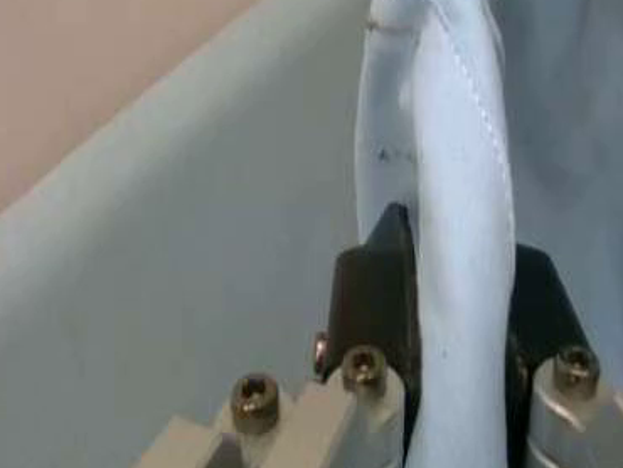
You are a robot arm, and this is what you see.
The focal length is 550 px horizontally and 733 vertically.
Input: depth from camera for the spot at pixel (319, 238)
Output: approx. 72.9 centimeters
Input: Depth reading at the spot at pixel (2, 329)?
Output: approx. 50.3 centimeters
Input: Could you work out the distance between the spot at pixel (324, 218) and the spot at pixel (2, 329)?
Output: approx. 37.2 centimeters
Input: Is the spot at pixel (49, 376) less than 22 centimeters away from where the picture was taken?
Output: no
